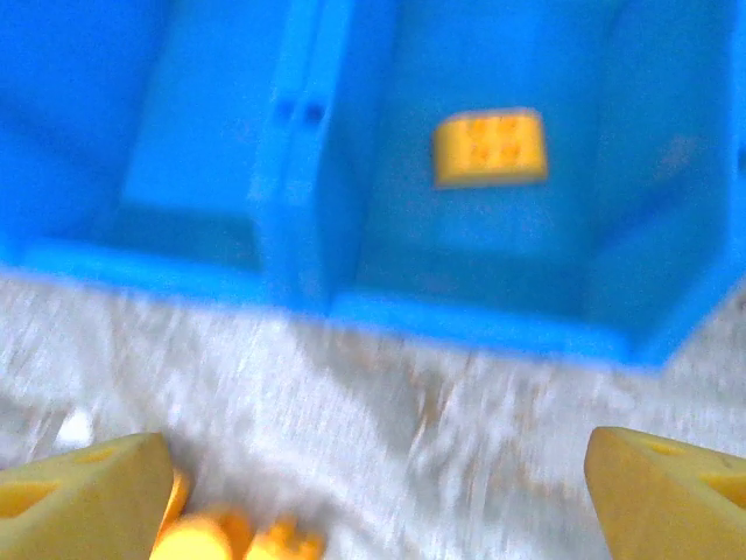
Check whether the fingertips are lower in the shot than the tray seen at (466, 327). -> yes
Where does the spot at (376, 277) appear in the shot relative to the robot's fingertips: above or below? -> above
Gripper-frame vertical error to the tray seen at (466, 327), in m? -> 0.028 m down
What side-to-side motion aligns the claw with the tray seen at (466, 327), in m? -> 0.038 m right
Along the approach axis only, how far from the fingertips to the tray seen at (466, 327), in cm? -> 9.7 cm
